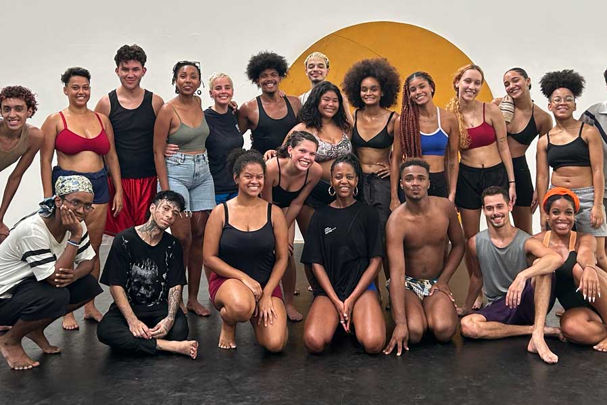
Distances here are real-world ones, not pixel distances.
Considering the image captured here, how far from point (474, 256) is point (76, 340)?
2315mm

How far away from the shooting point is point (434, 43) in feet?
20.9

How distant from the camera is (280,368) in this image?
302 cm

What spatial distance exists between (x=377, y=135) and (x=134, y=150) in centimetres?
154

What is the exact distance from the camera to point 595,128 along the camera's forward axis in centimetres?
374

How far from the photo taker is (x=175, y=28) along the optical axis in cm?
656

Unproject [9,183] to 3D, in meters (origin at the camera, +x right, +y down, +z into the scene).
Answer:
(-1.78, -0.11, 3.77)

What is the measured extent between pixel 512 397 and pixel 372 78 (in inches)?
81.8

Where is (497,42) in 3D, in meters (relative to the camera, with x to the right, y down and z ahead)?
(2.01, -1.66, 6.32)

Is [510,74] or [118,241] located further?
[510,74]

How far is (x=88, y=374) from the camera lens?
298 cm

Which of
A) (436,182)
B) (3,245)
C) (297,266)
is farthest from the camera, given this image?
(297,266)

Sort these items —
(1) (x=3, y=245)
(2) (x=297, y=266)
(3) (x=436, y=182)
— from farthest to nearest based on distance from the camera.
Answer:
(2) (x=297, y=266), (3) (x=436, y=182), (1) (x=3, y=245)

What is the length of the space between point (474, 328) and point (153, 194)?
85.6 inches

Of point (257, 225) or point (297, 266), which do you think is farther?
point (297, 266)

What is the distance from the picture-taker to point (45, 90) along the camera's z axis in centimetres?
677

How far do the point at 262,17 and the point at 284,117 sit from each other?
278 cm

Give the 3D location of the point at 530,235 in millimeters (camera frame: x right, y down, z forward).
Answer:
(1290, 188, 3457)

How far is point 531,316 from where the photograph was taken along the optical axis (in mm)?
3367

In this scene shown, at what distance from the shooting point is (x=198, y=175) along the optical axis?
3906 millimetres

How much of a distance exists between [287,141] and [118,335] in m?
1.44

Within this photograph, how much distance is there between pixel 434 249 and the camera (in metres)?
3.58

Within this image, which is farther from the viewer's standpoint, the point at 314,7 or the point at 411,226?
the point at 314,7
